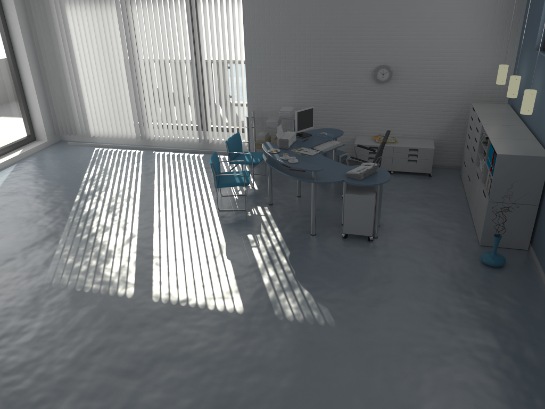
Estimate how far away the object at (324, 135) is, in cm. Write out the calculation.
Endpoints: (317, 133), (333, 136)
Physical span ≈ 25.0 cm
Apparent span = √((333 − 317)² + (136 − 133)²) = 16 px
Focal length ≈ 470 px
Depth = focal length × physical span / apparent span = 470 × 25.0 / 16 = 734.4 cm
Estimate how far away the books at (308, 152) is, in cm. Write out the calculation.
Endpoints: (294, 150), (319, 152)
Physical span ≈ 34.9 cm
Apparent span = √((319 − 294)² + (152 − 150)²) = 25 px
Depth = focal length × physical span / apparent span = 470 × 34.9 / 25 = 656.1 cm
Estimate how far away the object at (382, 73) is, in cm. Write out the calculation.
Endpoints: (373, 74), (392, 74)
Physical span ≈ 30.6 cm
Apparent span = 392 − 373 = 19 px
Depth = focal length × physical span / apparent span = 470 × 30.6 / 19 = 756.9 cm
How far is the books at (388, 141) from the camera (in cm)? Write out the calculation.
Endpoints: (375, 139), (396, 140)
Physical span ≈ 34.5 cm
Apparent span = √((396 − 375)² + (140 − 139)²) = 21 px
Depth = focal length × physical span / apparent span = 470 × 34.5 / 21 = 772.1 cm
